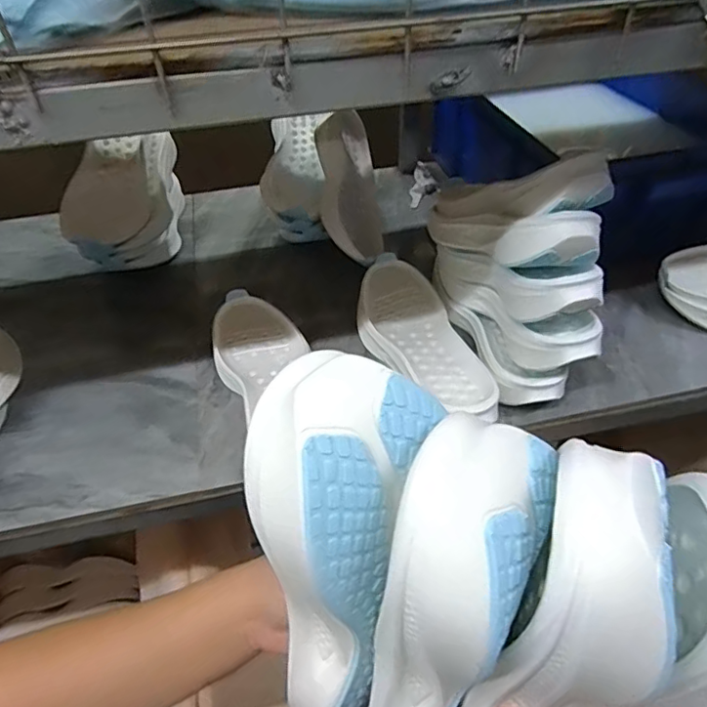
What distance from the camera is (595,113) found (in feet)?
3.081

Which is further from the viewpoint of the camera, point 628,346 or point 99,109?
point 628,346

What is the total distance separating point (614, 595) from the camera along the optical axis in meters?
0.176

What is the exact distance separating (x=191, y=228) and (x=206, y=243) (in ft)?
0.177

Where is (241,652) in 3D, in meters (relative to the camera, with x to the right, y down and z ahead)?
(-0.069, 0.184, 0.341)

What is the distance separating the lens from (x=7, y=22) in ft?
0.932

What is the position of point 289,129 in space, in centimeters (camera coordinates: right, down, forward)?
(-10.0, -35.0, 86.4)

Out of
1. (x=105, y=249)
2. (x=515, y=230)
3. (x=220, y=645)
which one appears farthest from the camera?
(x=105, y=249)

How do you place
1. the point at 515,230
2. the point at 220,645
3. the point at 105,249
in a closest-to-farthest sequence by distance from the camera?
the point at 220,645 → the point at 515,230 → the point at 105,249

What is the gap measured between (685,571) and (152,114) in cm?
34.2

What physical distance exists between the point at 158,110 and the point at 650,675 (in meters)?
0.338

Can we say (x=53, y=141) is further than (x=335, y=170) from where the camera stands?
No

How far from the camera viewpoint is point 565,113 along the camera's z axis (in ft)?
3.072

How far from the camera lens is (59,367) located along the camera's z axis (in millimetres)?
744

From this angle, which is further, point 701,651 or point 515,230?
point 515,230

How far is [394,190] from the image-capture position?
3.214ft

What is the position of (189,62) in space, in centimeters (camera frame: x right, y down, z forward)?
(-8.7, -15.5, 29.6)

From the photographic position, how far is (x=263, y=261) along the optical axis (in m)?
0.840

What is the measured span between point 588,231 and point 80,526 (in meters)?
0.557

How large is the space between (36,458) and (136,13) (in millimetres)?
463

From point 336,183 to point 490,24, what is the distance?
504mm

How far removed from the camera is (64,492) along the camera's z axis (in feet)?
1.830

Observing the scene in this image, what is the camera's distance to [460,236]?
633mm
